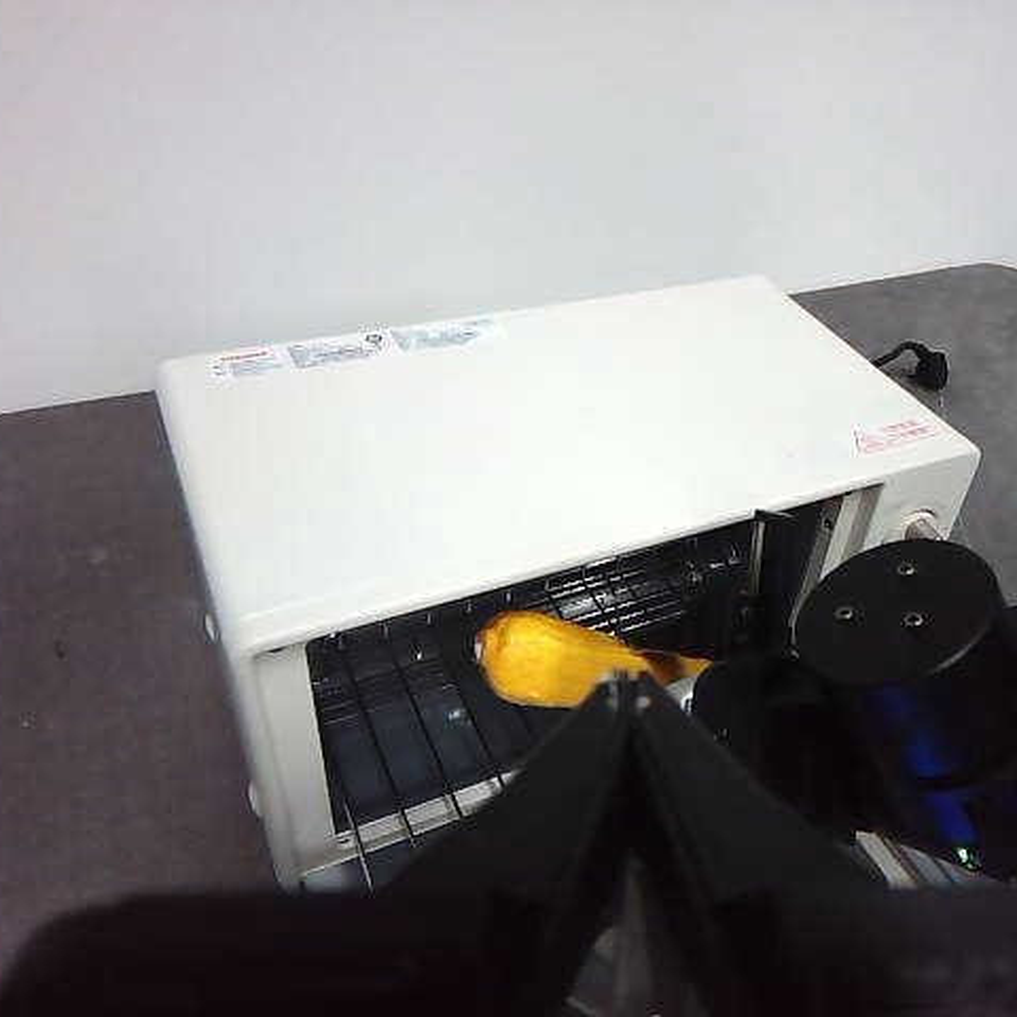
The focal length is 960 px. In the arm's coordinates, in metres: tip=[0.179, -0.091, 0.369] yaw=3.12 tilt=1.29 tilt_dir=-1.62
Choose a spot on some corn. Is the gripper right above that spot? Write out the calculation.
Corn: at (543, 657)
Going straight down, the gripper lands: below the image
Error right in the image ~ -0.020 m
Error up in the image ~ 0.236 m
Image right, in the arm's axes = (cos(yaw), sin(yaw)) = (cos(3.12), sin(3.12)) = (-1.000, 0.022)
Image up, in the arm's axes = (-sin(yaw), cos(yaw)) = (-0.022, -1.000)
Move = error right * image right + error up * image up = -0.020 * (-1.000, 0.022) + 0.236 * (-0.022, -1.000) = (0.015, -0.236) m
Target = tip + move = (0.179, -0.091) + (0.015, -0.236) = (0.194, -0.327) m
Distance to move = sqrt(0.015**2 + (-0.236)**2) = 0.236 m
Lined up (within 0.02 m)? 0.236 >= 0.02, so no
